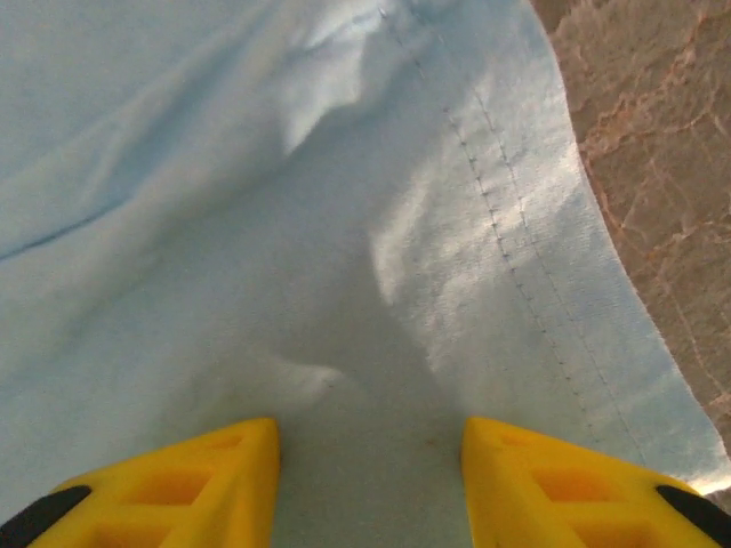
[request] The cloth @ column 313, row 214: how far in front of the fingers, along the direction the hand points, in centimetres?
[reply] 2.2 centimetres.
[request] What planar move lines the claw up with the cloth @ column 313, row 214, no forward motion, in centimetres?
[reply] Left: 1.2 centimetres, then up: 4.2 centimetres.
